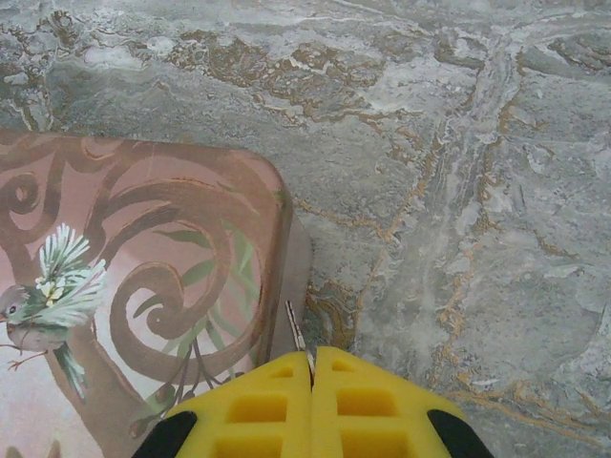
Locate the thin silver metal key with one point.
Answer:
[295,334]

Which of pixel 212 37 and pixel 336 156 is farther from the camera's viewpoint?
pixel 212 37

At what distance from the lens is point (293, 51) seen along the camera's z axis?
204 millimetres

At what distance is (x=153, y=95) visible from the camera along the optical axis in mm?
210

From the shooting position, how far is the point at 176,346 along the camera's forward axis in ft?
0.29

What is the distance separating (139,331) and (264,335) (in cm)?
3.1

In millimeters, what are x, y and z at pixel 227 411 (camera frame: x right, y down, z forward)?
(-14, 33, 66)

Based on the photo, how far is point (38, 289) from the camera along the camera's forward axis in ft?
0.31

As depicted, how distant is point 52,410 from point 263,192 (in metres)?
0.07

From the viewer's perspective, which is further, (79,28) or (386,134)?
(79,28)

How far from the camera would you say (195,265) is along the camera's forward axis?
94 mm

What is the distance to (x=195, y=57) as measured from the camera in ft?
0.69

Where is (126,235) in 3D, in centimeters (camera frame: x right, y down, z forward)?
(-4.7, 0.2, 9.7)

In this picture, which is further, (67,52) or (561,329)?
(67,52)

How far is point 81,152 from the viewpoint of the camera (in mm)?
105

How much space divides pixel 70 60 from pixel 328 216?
18.7cm

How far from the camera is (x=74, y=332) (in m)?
0.09

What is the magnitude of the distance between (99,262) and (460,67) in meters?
0.18
